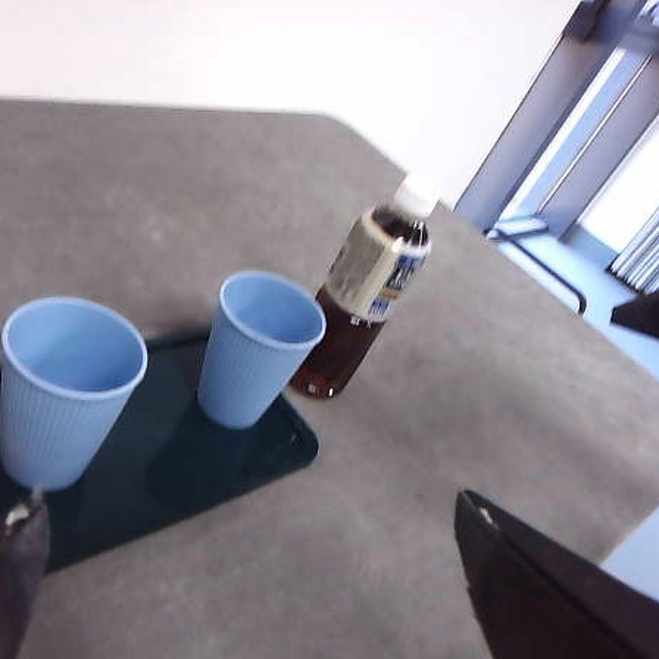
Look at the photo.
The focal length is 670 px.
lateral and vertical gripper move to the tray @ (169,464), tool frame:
left by 6.2 cm, down by 17.7 cm
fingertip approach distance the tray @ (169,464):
32.6 cm
